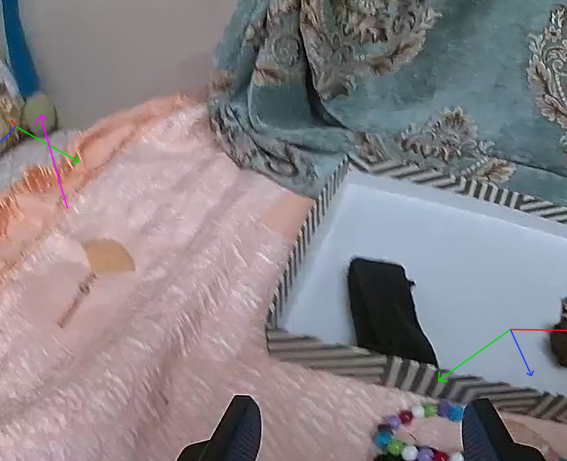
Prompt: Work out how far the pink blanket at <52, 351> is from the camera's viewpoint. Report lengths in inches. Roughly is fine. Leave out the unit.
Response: 11

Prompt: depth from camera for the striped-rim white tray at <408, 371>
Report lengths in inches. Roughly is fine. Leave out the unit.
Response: 9

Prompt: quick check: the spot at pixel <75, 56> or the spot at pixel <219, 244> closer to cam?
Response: spot at pixel <219, 244>

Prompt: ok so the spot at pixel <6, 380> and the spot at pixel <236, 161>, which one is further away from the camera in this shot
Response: spot at pixel <236, 161>

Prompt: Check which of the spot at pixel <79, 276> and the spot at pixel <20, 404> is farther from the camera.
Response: spot at pixel <79, 276>

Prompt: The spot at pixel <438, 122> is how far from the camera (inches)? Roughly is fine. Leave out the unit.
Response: 18

